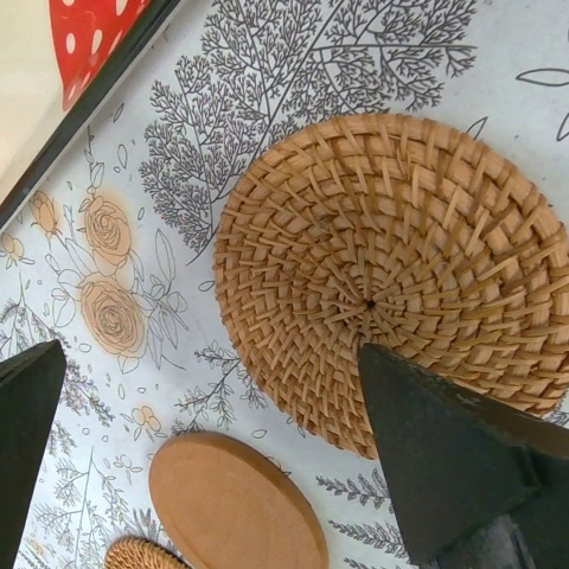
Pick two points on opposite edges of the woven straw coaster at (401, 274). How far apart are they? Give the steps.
Physical span: about 10.2 cm
Edge pixels: (223, 321), (567, 234)
Span in the image = sqrt((567 - 223)^2 + (321 - 234)^2) = 355 px
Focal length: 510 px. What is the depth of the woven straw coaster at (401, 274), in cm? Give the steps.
Distance = focal length * physical span / span in the image = 510 * 10.2 / 355 = 14.7 cm
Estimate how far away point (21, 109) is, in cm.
20.6
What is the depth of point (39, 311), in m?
0.26
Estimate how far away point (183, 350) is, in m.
0.21
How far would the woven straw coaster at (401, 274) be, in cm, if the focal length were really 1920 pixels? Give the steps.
Distance = focal length * physical span / span in the image = 1920 * 10.2 / 355 = 55.2 cm
